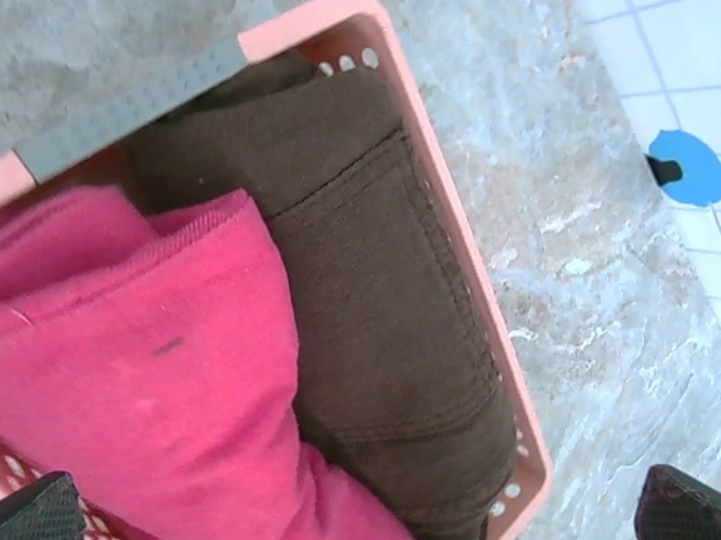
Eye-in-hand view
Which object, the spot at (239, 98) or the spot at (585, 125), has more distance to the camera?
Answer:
spot at (585, 125)
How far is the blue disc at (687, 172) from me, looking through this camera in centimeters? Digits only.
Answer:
50.0
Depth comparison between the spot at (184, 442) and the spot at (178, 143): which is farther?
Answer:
spot at (178, 143)
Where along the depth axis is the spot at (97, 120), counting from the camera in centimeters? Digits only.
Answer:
17.5
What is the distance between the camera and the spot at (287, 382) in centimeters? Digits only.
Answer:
20.1
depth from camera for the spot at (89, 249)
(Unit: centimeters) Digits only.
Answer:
16.7
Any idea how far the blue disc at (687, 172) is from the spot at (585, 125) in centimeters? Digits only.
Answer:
11.9
